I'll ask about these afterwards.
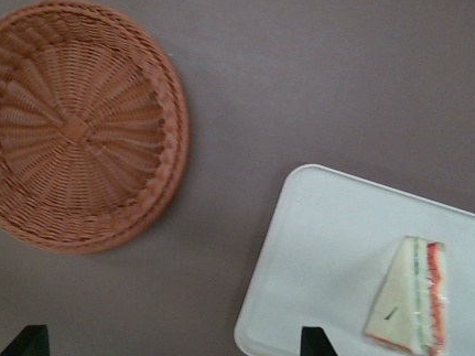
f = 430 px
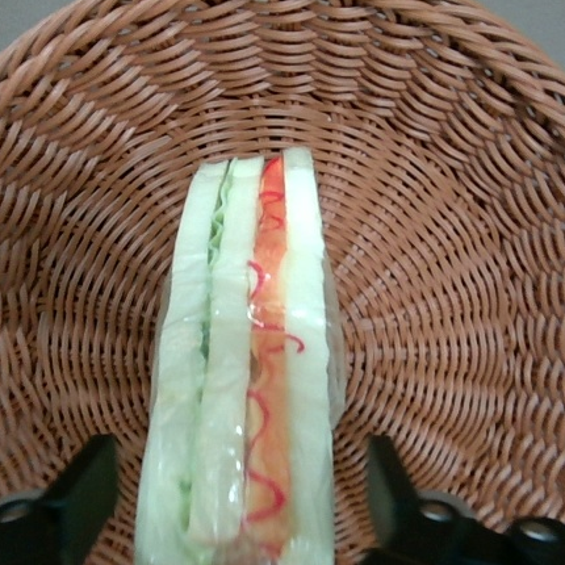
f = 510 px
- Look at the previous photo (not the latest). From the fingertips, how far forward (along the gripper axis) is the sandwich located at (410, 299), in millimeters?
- ~305 mm
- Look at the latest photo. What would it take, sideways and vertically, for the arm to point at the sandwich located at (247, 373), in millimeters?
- right 3 mm; up 34 mm
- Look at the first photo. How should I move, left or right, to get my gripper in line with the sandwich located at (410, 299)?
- right
